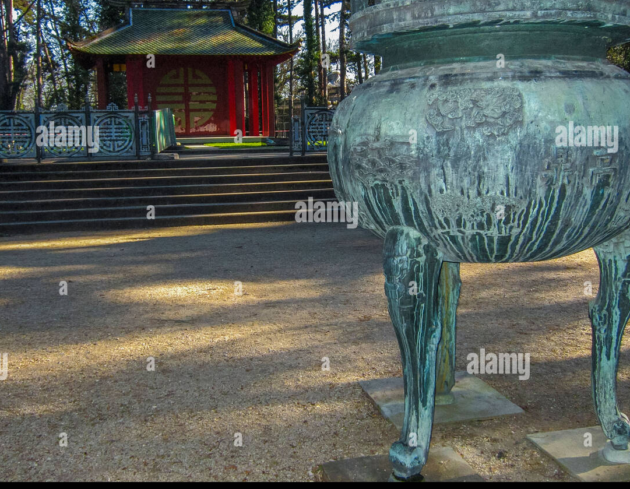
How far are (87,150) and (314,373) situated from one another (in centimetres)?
1070

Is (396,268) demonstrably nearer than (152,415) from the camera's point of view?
Yes

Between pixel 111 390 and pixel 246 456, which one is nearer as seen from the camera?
pixel 246 456

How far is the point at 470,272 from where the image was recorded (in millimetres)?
6789

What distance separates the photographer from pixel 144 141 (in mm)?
13664

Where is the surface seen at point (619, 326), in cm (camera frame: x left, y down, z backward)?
(-123, 33, -254)

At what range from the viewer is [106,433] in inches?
123

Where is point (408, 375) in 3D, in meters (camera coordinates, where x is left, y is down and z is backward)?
(-0.36, 0.51, -2.46)

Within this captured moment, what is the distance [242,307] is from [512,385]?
2658 millimetres

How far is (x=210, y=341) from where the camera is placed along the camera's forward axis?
4.62 m

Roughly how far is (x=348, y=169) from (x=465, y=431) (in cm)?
148

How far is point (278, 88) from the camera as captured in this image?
4661 centimetres

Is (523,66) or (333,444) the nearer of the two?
(523,66)

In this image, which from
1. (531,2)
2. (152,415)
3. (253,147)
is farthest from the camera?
(253,147)

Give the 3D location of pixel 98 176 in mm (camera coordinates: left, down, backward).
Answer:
(4221, -1329, -12382)

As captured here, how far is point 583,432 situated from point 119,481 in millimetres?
2077

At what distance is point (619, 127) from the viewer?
6.88ft

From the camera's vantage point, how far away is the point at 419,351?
7.89 feet

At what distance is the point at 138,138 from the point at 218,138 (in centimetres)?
992

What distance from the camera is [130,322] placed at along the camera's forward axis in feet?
17.0

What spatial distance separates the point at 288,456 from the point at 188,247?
6.22m

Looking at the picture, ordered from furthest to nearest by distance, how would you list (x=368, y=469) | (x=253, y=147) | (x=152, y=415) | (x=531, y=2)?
(x=253, y=147) → (x=152, y=415) → (x=368, y=469) → (x=531, y=2)

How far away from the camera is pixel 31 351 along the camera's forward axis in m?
4.49
